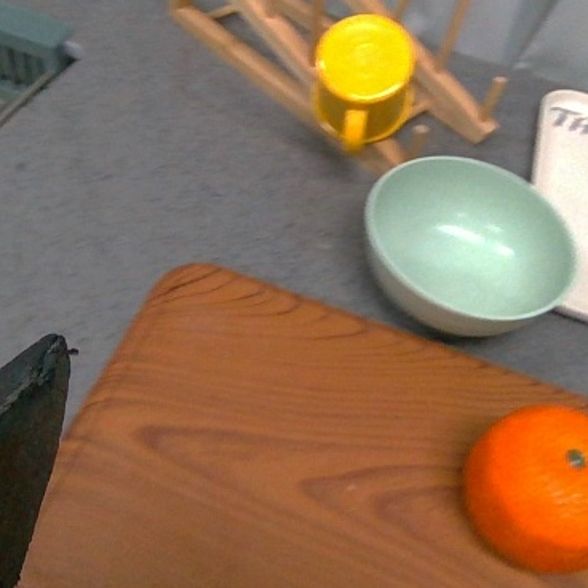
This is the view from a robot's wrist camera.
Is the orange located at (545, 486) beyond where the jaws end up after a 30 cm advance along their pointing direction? Nope.
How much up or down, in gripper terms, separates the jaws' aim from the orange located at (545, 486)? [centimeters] Estimate: 16.8 cm down.
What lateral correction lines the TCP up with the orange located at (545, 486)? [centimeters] Something like 11.4 cm to the right.
